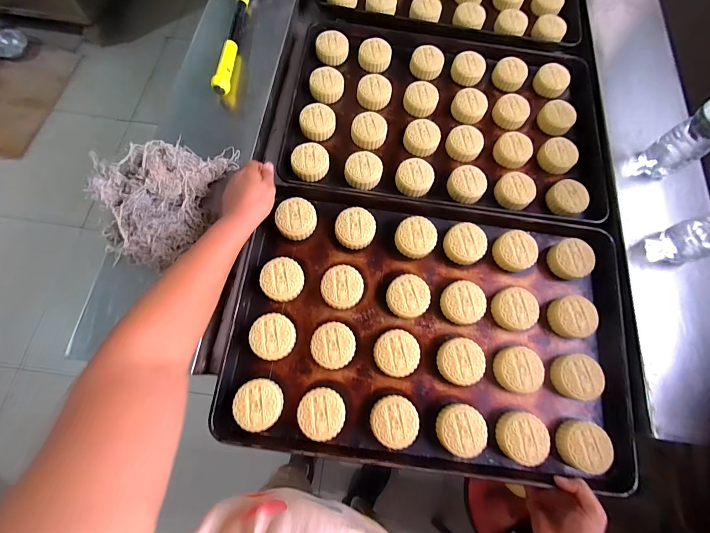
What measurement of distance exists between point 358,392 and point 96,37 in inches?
94.48

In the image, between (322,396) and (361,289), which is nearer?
(322,396)

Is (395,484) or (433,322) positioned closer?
(433,322)

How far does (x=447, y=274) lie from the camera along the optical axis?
1.801ft

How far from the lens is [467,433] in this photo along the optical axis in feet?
1.501

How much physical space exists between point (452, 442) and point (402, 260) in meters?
0.280

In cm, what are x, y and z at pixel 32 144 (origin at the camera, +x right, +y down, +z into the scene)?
(-157.7, -60.0, 160.2)

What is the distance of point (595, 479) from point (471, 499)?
43.2 centimetres

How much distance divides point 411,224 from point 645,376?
41.5 centimetres

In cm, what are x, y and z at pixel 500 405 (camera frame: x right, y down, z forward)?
(22.3, 21.2, 50.1)

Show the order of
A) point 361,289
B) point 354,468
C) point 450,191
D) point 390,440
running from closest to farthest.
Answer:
point 390,440 → point 361,289 → point 450,191 → point 354,468

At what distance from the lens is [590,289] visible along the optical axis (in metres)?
0.540

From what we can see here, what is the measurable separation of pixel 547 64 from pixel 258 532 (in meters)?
0.882

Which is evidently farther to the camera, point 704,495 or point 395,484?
point 395,484

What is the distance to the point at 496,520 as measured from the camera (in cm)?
76.7

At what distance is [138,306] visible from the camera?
31.5 centimetres

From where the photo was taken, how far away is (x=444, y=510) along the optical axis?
1.209 meters

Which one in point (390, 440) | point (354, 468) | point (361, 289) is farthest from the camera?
point (354, 468)

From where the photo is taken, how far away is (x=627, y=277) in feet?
1.741

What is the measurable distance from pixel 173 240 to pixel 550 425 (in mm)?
623

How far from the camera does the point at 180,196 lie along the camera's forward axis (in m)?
0.495

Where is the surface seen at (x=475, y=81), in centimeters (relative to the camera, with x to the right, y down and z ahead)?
(24.9, -38.3, 67.5)

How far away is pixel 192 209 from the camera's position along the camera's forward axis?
49.7cm
